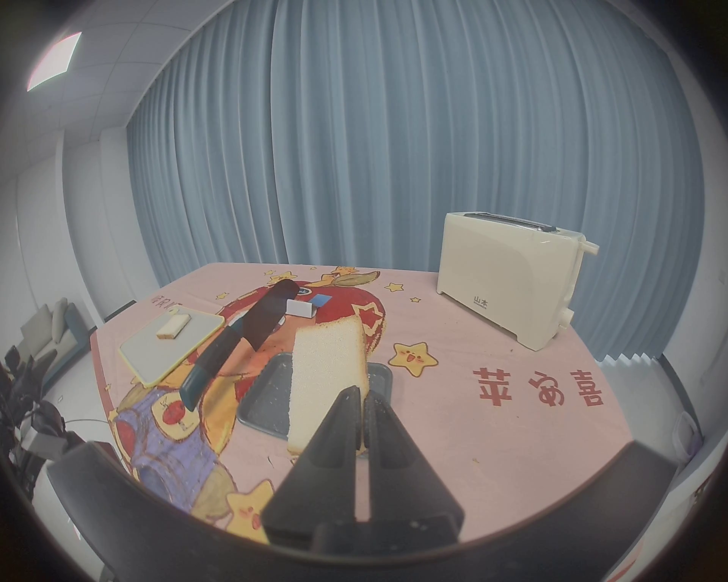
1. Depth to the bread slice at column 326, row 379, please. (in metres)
I'd estimate 0.095 m.
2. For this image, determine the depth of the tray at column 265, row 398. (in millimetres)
About 188 mm from the camera.
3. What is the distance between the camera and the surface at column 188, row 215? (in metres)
About 1.346 m from the camera.
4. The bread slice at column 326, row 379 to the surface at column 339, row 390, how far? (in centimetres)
Close to 1.0 cm.
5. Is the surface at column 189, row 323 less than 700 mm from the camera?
Yes
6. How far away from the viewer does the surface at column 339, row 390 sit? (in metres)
Its depth is about 0.090 m.
